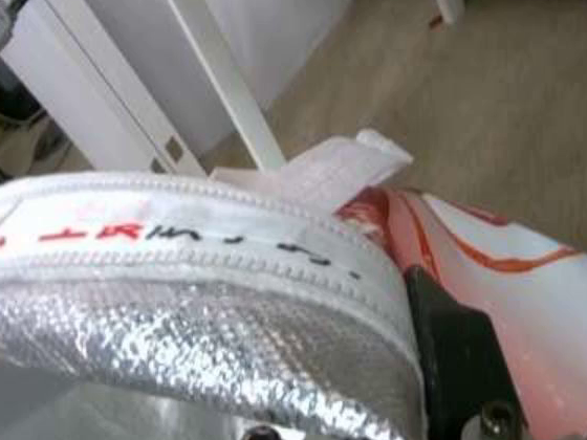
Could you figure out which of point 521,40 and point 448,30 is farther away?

It would be point 448,30.

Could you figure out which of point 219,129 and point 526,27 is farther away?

It would be point 219,129.

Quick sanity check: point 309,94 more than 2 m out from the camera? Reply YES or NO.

NO

